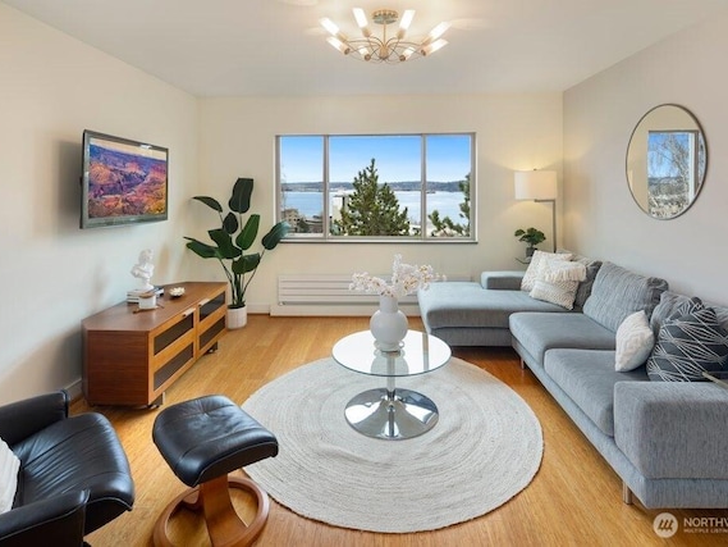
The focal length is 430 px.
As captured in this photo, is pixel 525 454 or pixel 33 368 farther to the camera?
pixel 33 368

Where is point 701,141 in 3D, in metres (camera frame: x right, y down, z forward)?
(2.20, -0.86, 2.80)

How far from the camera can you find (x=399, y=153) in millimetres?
5224

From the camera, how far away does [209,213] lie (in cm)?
520

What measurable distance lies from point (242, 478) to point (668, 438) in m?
1.88

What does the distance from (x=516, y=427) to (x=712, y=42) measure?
8.87 ft

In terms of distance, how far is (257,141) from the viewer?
202 inches

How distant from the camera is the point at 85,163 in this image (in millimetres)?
2944

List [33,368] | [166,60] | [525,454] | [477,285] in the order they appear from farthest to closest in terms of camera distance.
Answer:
[477,285], [166,60], [33,368], [525,454]

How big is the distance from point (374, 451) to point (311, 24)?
2.76m

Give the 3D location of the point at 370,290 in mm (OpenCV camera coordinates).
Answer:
(41, 103, 2730)

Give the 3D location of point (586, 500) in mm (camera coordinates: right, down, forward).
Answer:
(1029, 1045, 1990)

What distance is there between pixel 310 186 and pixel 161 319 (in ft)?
9.11

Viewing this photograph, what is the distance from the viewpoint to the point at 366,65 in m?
3.87

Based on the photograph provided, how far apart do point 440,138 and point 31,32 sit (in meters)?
3.86

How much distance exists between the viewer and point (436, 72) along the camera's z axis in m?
4.03

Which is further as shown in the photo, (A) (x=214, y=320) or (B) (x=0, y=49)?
(A) (x=214, y=320)

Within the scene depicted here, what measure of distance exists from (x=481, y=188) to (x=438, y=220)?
625 millimetres

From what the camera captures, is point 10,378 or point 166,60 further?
point 166,60

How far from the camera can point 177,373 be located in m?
3.20

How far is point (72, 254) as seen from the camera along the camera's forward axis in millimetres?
3115

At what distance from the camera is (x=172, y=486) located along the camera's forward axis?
2131 mm

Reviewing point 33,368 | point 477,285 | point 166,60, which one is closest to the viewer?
point 33,368
